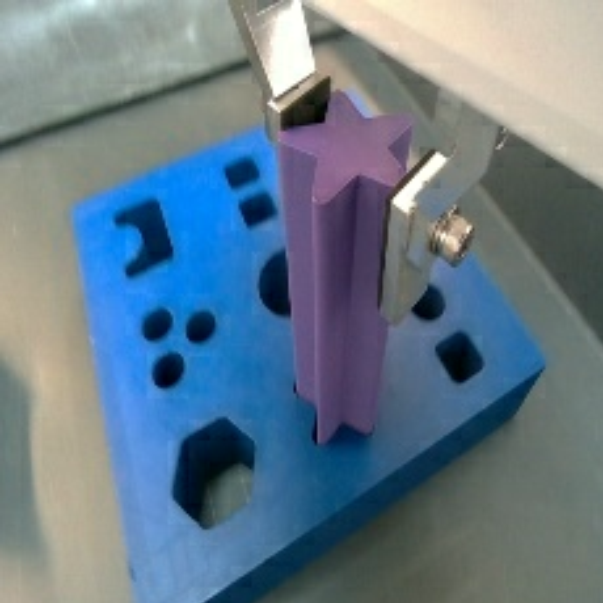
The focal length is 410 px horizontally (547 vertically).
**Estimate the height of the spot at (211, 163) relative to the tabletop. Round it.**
5 cm

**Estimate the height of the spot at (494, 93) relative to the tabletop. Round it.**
20 cm

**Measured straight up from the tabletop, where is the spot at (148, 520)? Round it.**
5 cm

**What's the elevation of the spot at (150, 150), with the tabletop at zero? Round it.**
0 cm

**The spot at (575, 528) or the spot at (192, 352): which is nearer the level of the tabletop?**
The spot at (575, 528)

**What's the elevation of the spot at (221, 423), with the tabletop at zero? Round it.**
4 cm

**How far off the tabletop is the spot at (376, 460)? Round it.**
5 cm

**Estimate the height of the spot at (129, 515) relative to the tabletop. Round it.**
5 cm

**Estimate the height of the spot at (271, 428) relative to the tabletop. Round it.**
5 cm

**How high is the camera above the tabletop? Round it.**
24 cm

